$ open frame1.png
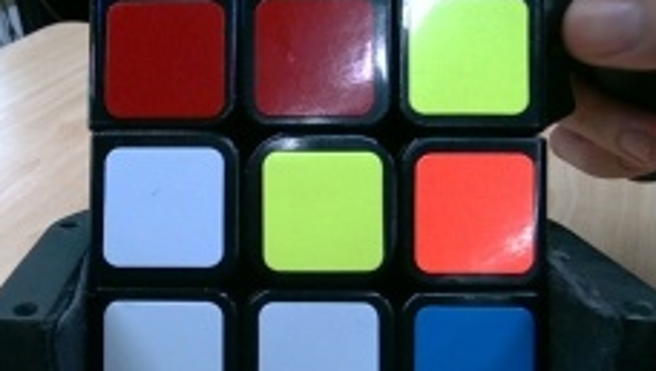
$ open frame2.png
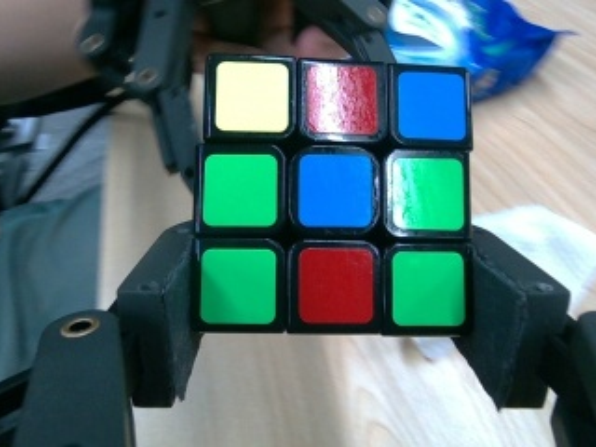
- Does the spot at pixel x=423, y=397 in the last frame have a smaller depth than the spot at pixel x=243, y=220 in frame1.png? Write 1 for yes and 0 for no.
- 0
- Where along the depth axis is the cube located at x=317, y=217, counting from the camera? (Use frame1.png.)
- 8.2 centimeters.
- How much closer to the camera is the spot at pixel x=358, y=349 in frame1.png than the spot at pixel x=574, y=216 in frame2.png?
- 15.8 centimeters.
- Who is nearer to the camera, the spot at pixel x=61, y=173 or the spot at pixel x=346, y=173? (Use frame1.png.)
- The spot at pixel x=346, y=173.
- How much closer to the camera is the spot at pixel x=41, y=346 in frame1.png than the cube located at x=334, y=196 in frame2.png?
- 2.1 centimeters.
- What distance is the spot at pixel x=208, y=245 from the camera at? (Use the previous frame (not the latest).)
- 8.0 centimeters.
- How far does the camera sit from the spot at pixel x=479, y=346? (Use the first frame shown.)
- 8.4 centimeters.
